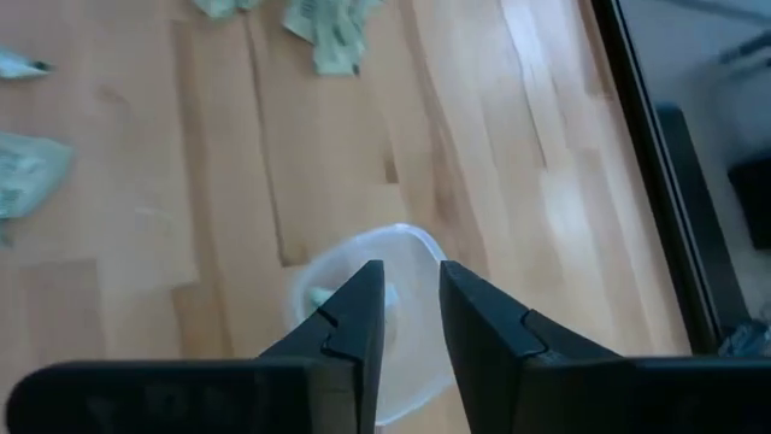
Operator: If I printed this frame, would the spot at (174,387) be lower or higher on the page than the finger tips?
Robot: In the frame, the spot at (174,387) appears lower than the finger tips.
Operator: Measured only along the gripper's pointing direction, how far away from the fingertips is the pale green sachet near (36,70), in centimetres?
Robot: Around 11.1 cm to go.
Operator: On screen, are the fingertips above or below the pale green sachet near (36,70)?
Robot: In the picture, the fingertips are below the pale green sachet near (36,70).
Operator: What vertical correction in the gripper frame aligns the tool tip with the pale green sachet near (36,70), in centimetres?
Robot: You'd move 5.5 cm up.
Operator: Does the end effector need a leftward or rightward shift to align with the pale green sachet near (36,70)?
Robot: That's left.
